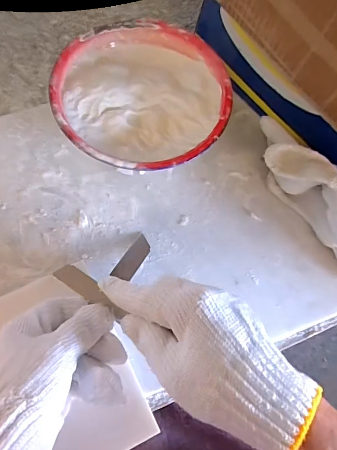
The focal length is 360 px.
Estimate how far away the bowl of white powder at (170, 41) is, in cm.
35.8
